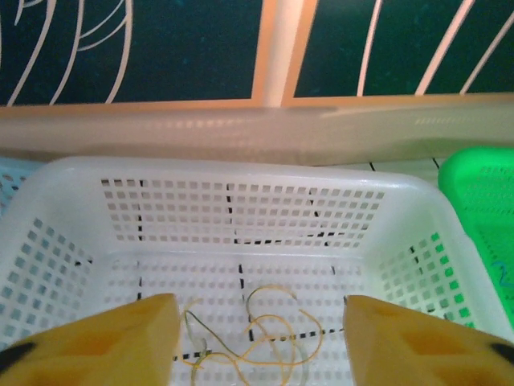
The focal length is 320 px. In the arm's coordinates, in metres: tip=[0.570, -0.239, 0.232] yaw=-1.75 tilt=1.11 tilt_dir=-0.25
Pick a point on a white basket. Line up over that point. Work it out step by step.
White basket: at (102, 233)
Where the gripper would land: below the picture
Offset right in the picture ~ -0.122 m
Offset up in the picture ~ 0.120 m
Picture right, in the arm's axes = (cos(yaw), sin(yaw)) = (cos(-1.75), sin(-1.75)) = (-0.178, -0.984)
Picture up, in the arm's axes = (-sin(yaw), cos(yaw)) = (0.984, -0.178)
Move = offset right * picture right + offset up * picture up = -0.122 * (-0.178, -0.984) + 0.120 * (0.984, -0.178) = (0.140, 0.099) m
Goal = tip + move = (0.570, -0.239) + (0.140, 0.099) = (0.710, -0.140) m
Distance to move = sqrt(0.140**2 + 0.099**2) = 0.171 m
Lined up before the move (within 0.02 m)? 0.171 >= 0.02, so no
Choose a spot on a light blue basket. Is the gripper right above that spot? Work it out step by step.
Light blue basket: at (14, 170)
Where the gripper would land: below the picture
Offset right in the picture ~ -0.194 m
Offset up in the picture ~ 0.153 m
Picture right, in the arm's axes = (cos(yaw), sin(yaw)) = (cos(-1.75), sin(-1.75)) = (-0.178, -0.984)
Picture up, in the arm's axes = (-sin(yaw), cos(yaw)) = (0.984, -0.178)
Move = offset right * picture right + offset up * picture up = -0.194 * (-0.178, -0.984) + 0.153 * (0.984, -0.178) = (0.185, 0.164) m
Goal = tip + move = (0.570, -0.239) + (0.185, 0.164) = (0.755, -0.075) m
Distance to move = sqrt(0.185**2 + 0.164**2) = 0.247 m
Lined up (within 0.02 m)? 0.247 >= 0.02, so no
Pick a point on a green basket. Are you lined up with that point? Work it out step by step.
Green basket: at (475, 176)
Where the gripper would land: below the picture
Offset right in the picture ~ 0.253 m
Offset up in the picture ~ 0.188 m
Picture right, in the arm's axes = (cos(yaw), sin(yaw)) = (cos(-1.75), sin(-1.75)) = (-0.178, -0.984)
Picture up, in the arm's axes = (-sin(yaw), cos(yaw)) = (0.984, -0.178)
Move = offset right * picture right + offset up * picture up = 0.253 * (-0.178, -0.984) + 0.188 * (0.984, -0.178) = (0.140, -0.282) m
Goal = tip + move = (0.570, -0.239) + (0.140, -0.282) = (0.710, -0.521) m
Distance to move = sqrt(0.140**2 + (-0.282)**2) = 0.315 m
Lined up (within 0.02 m)? 0.315 >= 0.02, so no
